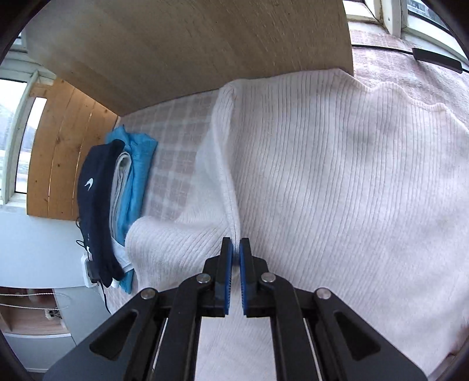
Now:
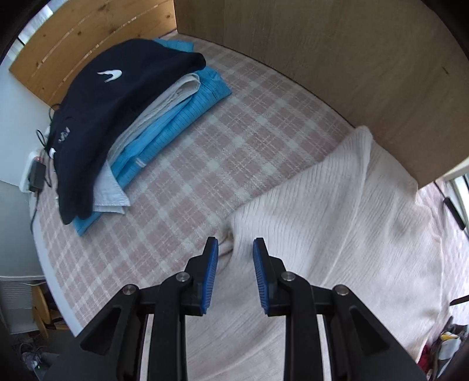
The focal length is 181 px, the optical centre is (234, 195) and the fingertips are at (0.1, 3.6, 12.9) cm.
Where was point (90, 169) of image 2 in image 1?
[104, 246]
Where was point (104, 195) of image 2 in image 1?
[123, 259]
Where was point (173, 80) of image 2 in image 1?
[113, 167]
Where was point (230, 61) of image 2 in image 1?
[151, 116]
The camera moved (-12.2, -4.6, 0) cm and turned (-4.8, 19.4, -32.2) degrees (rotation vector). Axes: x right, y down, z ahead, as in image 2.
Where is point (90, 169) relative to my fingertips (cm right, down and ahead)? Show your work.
In image 1: (104, 246)
Lens distortion: too large to triangulate
Depth by eye ≈ 14.6 cm
Right of the camera ≈ -15.4 cm
Down from the camera ≈ -2.7 cm
From the fingertips = (right, down, depth) - fingertips = (-15.4, -2.7, 14.6) - (0.1, 3.6, 12.9) = (-15.5, -6.3, 1.7) cm
If I closed now, would that point be between the fingertips? no
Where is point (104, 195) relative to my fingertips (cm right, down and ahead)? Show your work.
In image 1: (123, 259)
Lens distortion: too large to triangulate
Depth by eye ≈ 16.6 cm
Right of the camera ≈ -14.8 cm
Down from the camera ≈ 0.1 cm
From the fingertips = (right, down, depth) - fingertips = (-14.8, 0.1, 16.6) - (0.1, 3.6, 12.9) = (-14.9, -3.5, 3.7) cm
If I closed now, would that point be between the fingertips? no
